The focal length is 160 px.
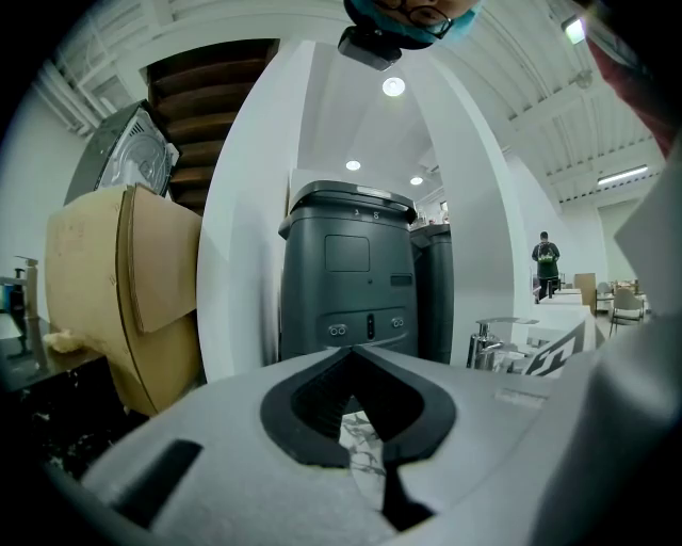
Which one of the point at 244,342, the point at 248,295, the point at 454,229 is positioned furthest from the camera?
the point at 454,229

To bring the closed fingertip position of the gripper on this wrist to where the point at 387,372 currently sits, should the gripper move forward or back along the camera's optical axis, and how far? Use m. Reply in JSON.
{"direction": "back", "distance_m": 0.037}

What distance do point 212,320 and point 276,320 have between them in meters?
0.761

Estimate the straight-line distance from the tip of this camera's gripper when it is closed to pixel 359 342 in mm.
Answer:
443

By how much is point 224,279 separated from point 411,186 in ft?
22.831

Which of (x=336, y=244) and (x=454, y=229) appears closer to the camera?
(x=336, y=244)

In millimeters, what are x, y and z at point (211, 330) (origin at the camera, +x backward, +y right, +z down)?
(-329, -340, 152)

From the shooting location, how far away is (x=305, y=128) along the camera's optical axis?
3562mm

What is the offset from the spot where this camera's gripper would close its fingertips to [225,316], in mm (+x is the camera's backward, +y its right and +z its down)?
(-234, -309, 62)

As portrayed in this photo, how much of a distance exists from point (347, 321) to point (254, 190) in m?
0.564

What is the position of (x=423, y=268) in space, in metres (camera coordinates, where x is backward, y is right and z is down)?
(-0.900, 0.459, -0.013)

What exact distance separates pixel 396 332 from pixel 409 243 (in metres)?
0.368

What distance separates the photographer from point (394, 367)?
7.5 centimetres

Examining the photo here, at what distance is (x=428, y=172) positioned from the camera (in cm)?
498.3

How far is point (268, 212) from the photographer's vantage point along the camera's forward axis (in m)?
0.758

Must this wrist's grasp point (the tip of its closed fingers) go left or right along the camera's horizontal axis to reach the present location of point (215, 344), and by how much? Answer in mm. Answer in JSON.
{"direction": "left", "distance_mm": 340}

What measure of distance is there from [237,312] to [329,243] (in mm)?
349

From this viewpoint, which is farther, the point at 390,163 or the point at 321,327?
the point at 390,163

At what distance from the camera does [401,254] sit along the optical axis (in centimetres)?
61.5

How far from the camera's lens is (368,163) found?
4820 mm

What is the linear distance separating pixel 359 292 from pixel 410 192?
22.371 ft

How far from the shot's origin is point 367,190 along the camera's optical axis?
50.7 cm

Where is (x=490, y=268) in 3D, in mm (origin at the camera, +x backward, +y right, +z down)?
(-431, 480, -7)

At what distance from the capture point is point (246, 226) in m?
0.472

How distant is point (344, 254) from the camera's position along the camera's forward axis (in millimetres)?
525

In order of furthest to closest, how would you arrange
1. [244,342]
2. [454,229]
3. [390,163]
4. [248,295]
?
1. [390,163]
2. [454,229]
3. [248,295]
4. [244,342]

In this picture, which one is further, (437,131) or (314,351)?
(437,131)
